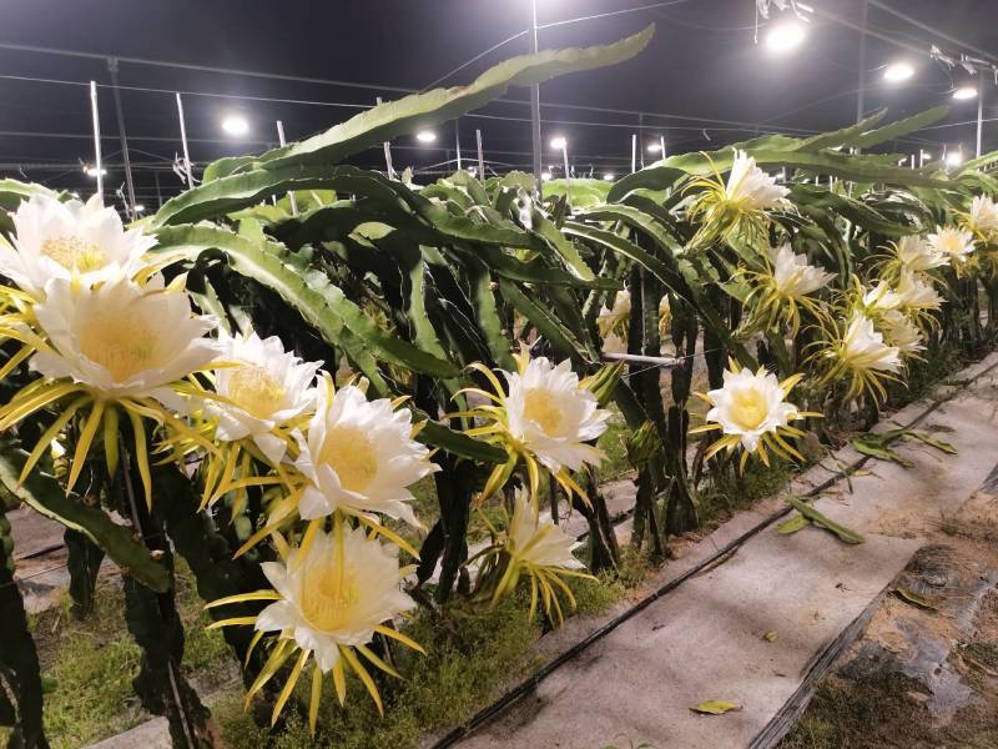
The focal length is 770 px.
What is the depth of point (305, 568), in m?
0.938
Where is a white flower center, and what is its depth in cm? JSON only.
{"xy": [119, 345], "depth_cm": 85.2}
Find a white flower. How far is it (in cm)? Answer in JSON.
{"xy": [122, 336], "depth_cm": 85.3}
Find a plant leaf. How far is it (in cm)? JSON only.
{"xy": [825, 522], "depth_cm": 203.1}
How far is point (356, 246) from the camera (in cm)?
129.2
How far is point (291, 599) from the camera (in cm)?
92.5
